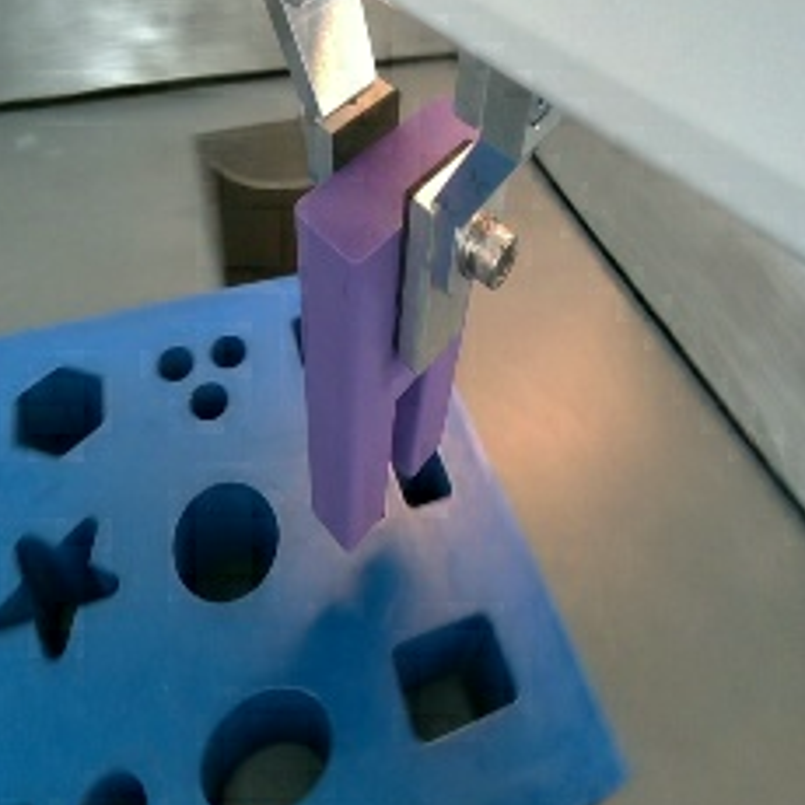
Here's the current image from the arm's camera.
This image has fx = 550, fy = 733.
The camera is 25.1 cm above the table.
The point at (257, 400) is 4.9 cm above the table.
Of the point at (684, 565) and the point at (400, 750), the point at (400, 750) is higher.
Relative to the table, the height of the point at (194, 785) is 5.1 cm.
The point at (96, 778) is 5.1 cm above the table.
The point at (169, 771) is 5.1 cm above the table.
